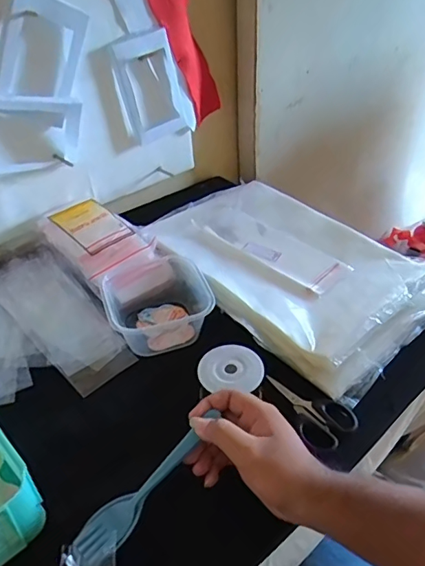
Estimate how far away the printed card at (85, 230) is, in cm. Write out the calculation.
Endpoints: (48, 217), (132, 232)
Actual span ≈ 11.5 cm
Span in pixels = √((132 − 48)² + (232 − 217)²) = 85 px
Focal length ≈ 480 px
Distance = focal length × actual span / span in pixels = 480 × 11.5 / 85 = 64.9 cm
